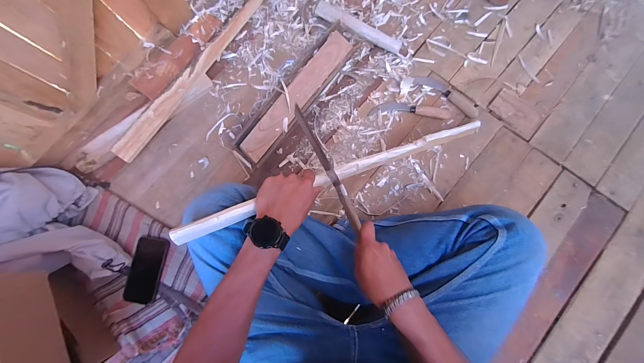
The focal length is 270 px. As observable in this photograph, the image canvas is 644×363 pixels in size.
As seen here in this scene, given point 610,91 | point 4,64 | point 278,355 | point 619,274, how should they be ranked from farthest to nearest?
point 610,91
point 619,274
point 4,64
point 278,355

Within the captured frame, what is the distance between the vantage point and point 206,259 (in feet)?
1.407

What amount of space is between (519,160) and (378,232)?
16.95 inches

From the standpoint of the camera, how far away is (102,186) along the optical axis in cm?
67.9

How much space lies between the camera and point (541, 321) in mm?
622

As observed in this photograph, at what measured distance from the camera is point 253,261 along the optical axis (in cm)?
37.5

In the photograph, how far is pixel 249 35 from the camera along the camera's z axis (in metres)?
0.758

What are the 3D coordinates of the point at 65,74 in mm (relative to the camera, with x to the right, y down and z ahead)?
(-593, -246, 628)

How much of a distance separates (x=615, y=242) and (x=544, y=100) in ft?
1.246

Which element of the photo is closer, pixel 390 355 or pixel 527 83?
pixel 390 355

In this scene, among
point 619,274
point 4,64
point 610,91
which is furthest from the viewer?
point 610,91

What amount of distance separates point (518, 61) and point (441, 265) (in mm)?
625

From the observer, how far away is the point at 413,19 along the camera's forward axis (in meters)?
0.767

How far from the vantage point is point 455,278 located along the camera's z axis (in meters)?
0.457

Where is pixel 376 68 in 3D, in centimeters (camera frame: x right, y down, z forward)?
(14.8, -30.5, 73.8)

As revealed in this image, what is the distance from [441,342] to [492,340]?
0.152 metres

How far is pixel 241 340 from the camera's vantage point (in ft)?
1.177

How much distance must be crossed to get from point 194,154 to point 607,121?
3.450 feet

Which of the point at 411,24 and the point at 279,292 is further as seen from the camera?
the point at 411,24

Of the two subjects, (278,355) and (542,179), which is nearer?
(278,355)

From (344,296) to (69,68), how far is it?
0.791m

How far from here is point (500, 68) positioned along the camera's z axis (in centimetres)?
72.9

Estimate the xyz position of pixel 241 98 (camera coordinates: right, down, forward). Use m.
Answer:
(-0.214, -0.220, 0.725)
